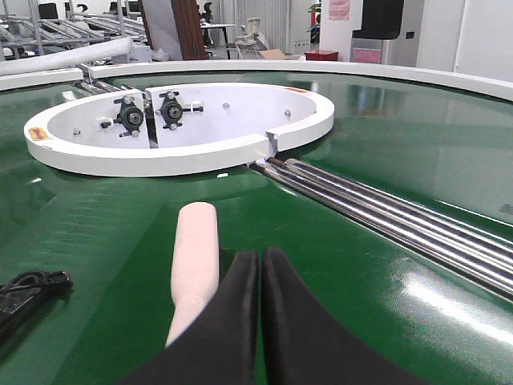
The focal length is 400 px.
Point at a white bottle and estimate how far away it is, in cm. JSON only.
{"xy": [195, 257], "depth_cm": 32.1}
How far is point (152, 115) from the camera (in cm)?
109.0
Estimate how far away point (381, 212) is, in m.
0.51
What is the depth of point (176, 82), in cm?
142.6
